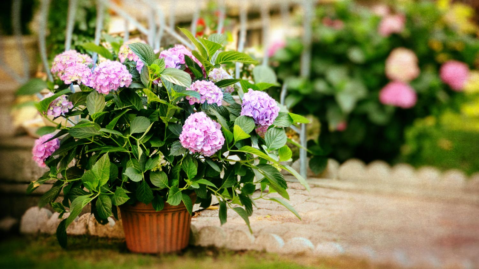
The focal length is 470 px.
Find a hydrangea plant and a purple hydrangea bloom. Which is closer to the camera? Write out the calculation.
Hydrangea plant: pixel (161, 134), depth ≈ 173.9 cm
Purple hydrangea bloom: pixel (201, 134), depth ≈ 153.9 cm
Compare the depths: 153.9 < 173.9
Closer: purple hydrangea bloom
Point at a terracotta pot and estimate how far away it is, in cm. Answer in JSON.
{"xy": [156, 228], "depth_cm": 174.9}
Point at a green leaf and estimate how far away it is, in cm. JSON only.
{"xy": [234, 58], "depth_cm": 170.3}
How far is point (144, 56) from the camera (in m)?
1.643
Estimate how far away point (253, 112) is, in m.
1.670
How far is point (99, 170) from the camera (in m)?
1.597
